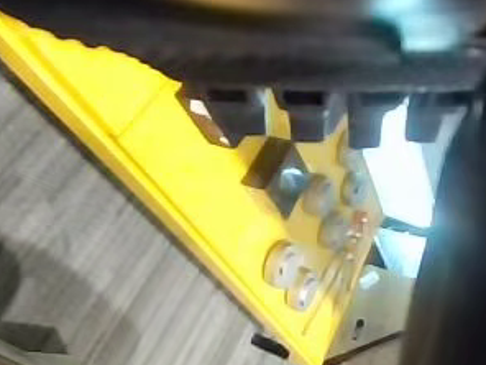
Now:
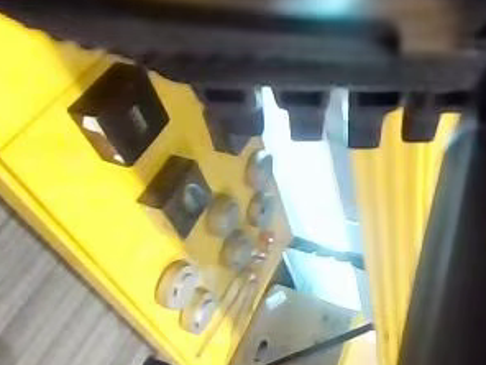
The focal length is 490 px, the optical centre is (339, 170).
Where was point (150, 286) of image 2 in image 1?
[257, 265]
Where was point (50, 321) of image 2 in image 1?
[167, 299]
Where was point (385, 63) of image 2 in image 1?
on the gripper
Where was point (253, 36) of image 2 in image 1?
on the gripper
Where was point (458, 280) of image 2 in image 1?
on the gripper
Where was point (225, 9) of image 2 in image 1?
on the gripper
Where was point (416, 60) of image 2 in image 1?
on the gripper
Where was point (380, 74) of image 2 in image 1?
on the gripper
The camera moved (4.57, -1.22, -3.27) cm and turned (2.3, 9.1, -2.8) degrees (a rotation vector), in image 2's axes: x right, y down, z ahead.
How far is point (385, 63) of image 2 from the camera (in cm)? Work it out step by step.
Match in image 1: it moves with the camera, so can't triangulate
Depth by eye ≈ 6.6 cm
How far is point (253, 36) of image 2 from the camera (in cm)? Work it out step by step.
Match in image 1: it moves with the camera, so can't triangulate
Depth by eye ≈ 5.7 cm
